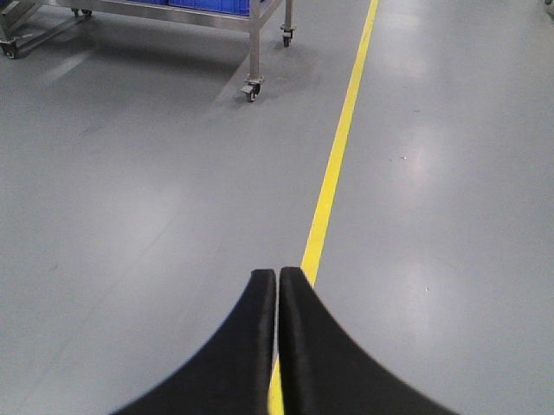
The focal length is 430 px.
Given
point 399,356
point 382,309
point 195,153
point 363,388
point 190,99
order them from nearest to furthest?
1. point 363,388
2. point 399,356
3. point 382,309
4. point 195,153
5. point 190,99

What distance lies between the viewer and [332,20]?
3.160 metres

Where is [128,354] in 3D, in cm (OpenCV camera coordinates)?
(-38.8, 41.8, 113.0)

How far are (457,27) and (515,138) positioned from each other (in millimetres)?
1491

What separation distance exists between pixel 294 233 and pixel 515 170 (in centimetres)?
103.9

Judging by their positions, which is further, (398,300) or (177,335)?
(398,300)

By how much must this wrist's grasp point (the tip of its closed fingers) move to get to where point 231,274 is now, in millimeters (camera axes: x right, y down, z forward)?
(-142, 221, 1221)

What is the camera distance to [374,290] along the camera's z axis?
1323mm

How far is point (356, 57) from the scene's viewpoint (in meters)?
2.662

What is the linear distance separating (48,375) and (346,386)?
1.241 m

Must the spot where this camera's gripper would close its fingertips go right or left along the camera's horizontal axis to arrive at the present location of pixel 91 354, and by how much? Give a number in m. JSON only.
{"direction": "left", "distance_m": 0.483}

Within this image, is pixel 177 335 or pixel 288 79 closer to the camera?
pixel 177 335

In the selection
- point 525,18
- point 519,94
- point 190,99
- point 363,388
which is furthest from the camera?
point 525,18

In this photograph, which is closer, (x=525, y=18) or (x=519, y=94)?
(x=519, y=94)

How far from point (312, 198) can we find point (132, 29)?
1.968 metres

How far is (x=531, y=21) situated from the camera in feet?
10.949

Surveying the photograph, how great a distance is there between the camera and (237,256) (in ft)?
4.583

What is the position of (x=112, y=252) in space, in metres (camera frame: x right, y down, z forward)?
(-0.531, 0.186, 1.388)

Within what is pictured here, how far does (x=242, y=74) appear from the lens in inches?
94.94

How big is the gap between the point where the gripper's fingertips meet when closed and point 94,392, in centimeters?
112.9

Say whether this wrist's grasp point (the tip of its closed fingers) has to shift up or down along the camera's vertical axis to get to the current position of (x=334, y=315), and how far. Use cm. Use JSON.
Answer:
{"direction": "down", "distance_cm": 32.1}

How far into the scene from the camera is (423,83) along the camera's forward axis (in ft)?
7.958

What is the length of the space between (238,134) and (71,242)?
847 mm

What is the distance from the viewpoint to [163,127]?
1.962 meters

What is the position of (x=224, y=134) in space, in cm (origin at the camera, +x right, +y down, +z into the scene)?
(-23.8, -27.3, 194.1)

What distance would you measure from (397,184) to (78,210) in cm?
120.8

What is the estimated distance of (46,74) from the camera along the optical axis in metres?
2.305
